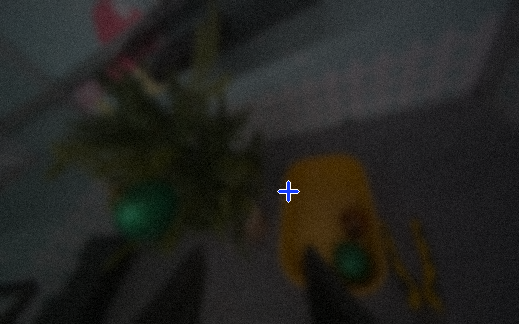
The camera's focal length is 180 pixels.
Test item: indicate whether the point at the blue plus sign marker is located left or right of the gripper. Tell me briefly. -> Right.
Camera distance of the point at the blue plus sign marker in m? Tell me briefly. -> Roughly 0.420m from the viewpoint.
